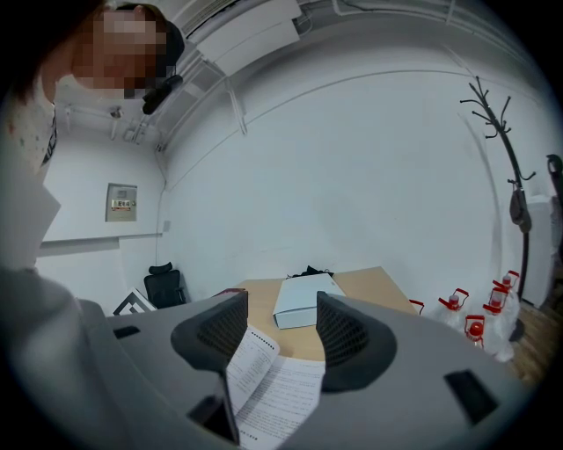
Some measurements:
distance camera the spot at pixel (x=169, y=148)
Measure in meters. Roughly is fine.
1.64

Which would the camera see as farther away: the spot at pixel (x=197, y=243) or the spot at pixel (x=377, y=128)?
spot at pixel (x=197, y=243)

From this vantage point, how far off is the spot at pixel (x=287, y=206) in meters? Roughly is fine.
0.88

